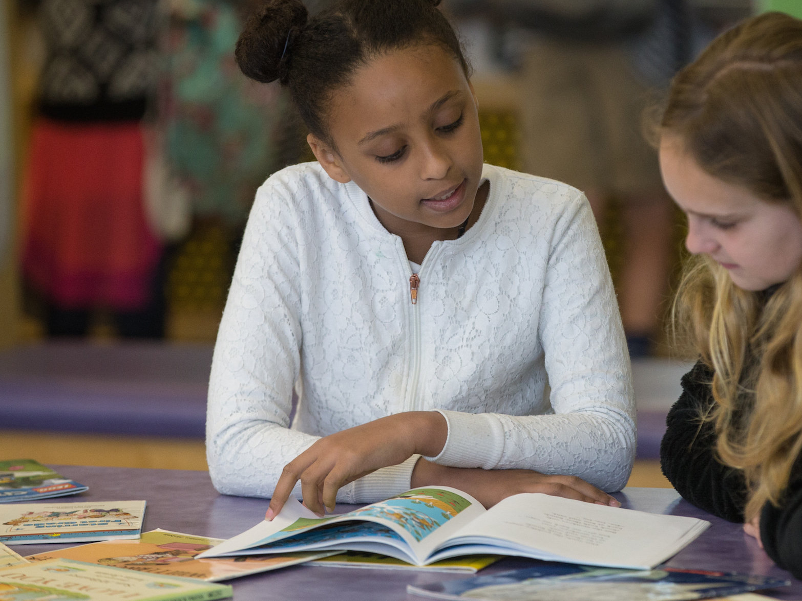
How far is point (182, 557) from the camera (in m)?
2.148
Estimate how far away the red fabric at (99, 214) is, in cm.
507.2
